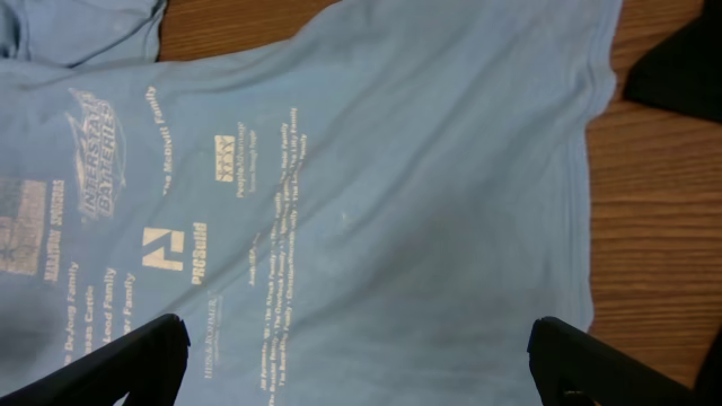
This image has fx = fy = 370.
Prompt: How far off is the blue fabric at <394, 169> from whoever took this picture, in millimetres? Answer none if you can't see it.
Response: 298

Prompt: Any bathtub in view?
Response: no

